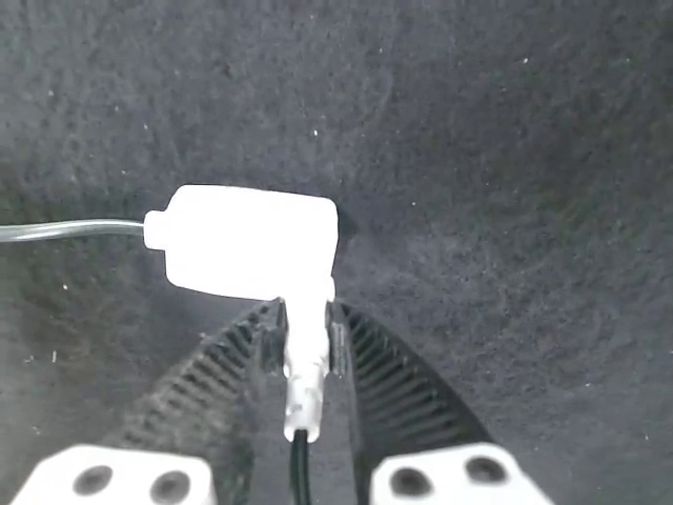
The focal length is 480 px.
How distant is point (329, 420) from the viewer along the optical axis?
0.661ft

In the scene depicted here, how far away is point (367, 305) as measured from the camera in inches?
6.62

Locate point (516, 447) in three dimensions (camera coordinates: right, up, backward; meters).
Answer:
(0.081, -0.088, -0.209)

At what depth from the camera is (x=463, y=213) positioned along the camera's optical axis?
0.483 feet

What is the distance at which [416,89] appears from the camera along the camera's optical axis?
0.127 m

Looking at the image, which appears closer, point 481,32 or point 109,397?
point 481,32

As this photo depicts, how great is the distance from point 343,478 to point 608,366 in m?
0.126

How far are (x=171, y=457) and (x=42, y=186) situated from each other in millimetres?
105

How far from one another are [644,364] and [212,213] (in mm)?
166

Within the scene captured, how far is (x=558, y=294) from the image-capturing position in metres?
0.163

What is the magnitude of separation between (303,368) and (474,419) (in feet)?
0.154

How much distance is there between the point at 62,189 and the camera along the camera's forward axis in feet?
0.478

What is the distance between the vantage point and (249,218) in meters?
0.136

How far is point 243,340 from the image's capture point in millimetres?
109

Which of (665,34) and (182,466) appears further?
(665,34)

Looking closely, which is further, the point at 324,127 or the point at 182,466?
the point at 324,127

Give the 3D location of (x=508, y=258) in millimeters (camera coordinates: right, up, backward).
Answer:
(58, -4, -156)

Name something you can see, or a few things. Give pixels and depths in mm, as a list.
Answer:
- outlet socket [251,242]: 136 mm
- white plug [308,362]: 121 mm
